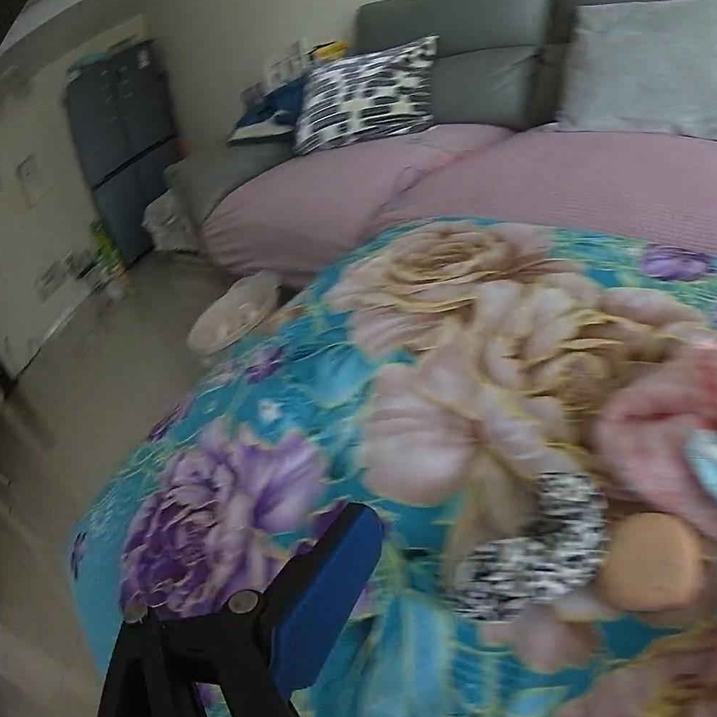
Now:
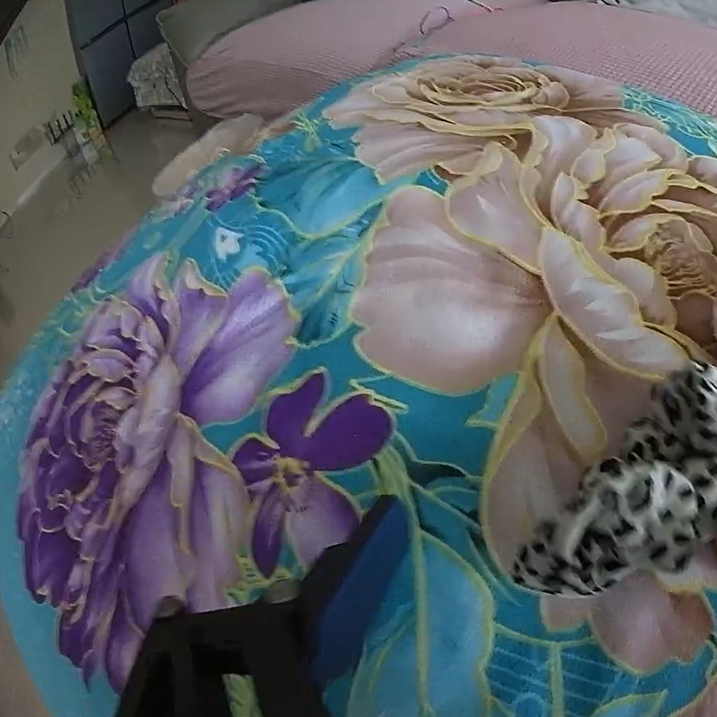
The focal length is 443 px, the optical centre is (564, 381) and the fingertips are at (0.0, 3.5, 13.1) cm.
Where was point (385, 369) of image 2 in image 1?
[383, 494]
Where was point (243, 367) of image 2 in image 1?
[294, 497]
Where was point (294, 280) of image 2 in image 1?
[320, 437]
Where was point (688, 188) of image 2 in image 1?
[596, 324]
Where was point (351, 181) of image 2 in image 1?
[350, 361]
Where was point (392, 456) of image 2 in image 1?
[390, 546]
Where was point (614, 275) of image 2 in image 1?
[529, 412]
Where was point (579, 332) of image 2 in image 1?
[503, 457]
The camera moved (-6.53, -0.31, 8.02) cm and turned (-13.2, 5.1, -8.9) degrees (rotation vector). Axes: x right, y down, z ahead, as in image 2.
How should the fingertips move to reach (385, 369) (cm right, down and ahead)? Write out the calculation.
Match in image 1: (383, 494)
Lens distortion: too large to triangulate
Estimated depth ≈ 15.5 cm
Right of the camera ≈ -6.6 cm
Down from the camera ≈ -0.5 cm
From the fingertips = (right, down, depth) - fingertips = (-6.6, -0.5, 15.5) - (0.0, 3.5, 13.1) = (-6.6, -4.0, 2.4) cm
Between the fingers? no
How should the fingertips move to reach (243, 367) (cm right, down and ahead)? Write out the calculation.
Match in image 1: (294, 497)
Lens distortion: too large to triangulate
Estimated depth ≈ 14.9 cm
Right of the camera ≈ -13.4 cm
Down from the camera ≈ -0.6 cm
From the fingertips = (right, down, depth) - fingertips = (-13.4, -0.6, 14.9) - (0.0, 3.5, 13.1) = (-13.4, -4.1, 1.8) cm
Between the fingers? no
